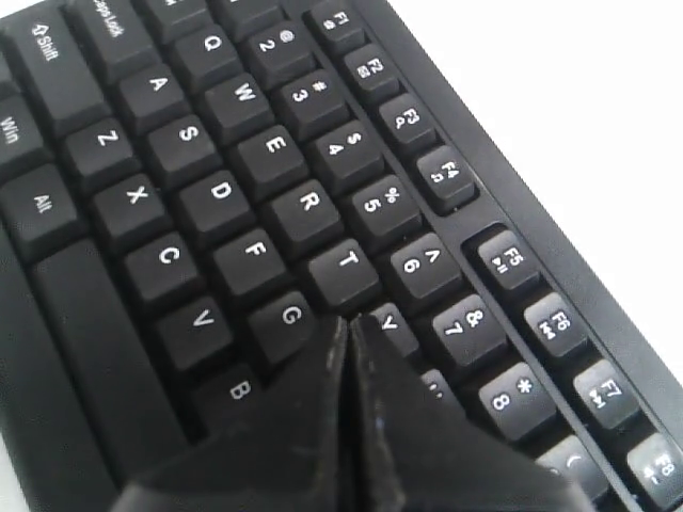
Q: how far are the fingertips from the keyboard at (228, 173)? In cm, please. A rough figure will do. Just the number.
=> 6
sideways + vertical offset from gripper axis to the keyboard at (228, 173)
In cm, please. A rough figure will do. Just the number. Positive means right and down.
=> (-3, -4)
